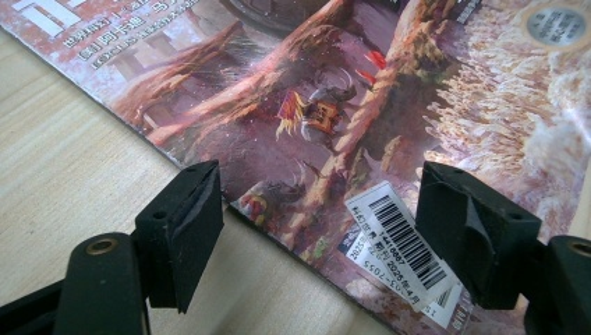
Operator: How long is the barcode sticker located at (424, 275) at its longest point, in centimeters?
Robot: 4.0 centimeters
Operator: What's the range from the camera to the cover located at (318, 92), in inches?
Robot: 4.9 inches
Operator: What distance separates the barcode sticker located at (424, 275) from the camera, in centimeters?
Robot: 9.7 centimeters
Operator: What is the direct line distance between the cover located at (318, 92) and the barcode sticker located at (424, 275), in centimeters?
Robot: 7.8 centimeters
